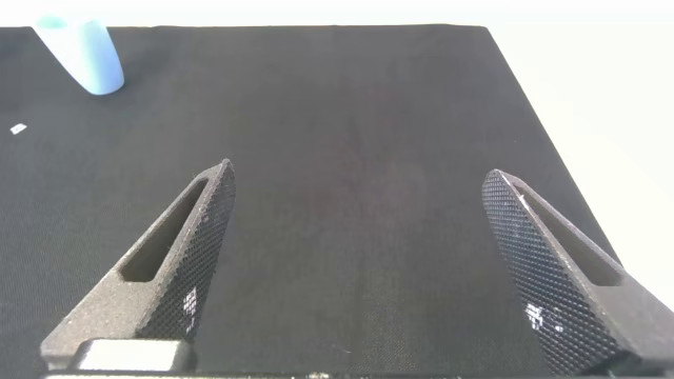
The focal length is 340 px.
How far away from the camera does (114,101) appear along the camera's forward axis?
0.485 m

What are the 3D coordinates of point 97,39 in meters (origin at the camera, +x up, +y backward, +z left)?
(0.200, -0.438, 0.307)

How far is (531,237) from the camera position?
0.307 ft

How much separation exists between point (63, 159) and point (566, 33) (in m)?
0.828

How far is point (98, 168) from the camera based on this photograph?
0.395 meters

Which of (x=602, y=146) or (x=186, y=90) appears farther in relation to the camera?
(x=186, y=90)

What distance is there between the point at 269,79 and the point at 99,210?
0.959ft

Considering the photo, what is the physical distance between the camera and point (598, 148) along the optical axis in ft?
1.343

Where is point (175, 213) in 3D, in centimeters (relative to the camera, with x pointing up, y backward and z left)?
(-0.6, -9.5, 4.4)

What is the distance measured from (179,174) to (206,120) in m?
0.100

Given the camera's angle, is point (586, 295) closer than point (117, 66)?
Yes

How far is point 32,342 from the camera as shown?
26.6cm

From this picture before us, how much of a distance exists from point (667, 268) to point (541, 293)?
12.87 inches

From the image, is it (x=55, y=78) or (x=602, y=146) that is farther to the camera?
(x=55, y=78)

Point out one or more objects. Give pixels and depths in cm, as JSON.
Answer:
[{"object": "blue cup", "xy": [81, 53], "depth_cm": 43.8}, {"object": "scrap", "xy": [17, 128], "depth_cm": 44.7}]

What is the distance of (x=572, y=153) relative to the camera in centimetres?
40.5

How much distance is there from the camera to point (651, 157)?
40.0cm

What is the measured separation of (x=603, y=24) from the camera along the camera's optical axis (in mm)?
652
